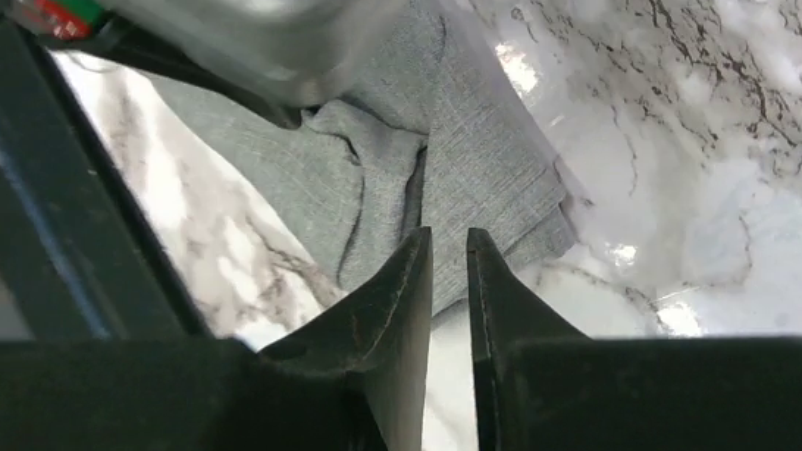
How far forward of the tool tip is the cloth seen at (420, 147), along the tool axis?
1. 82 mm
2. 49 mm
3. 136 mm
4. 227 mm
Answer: 2
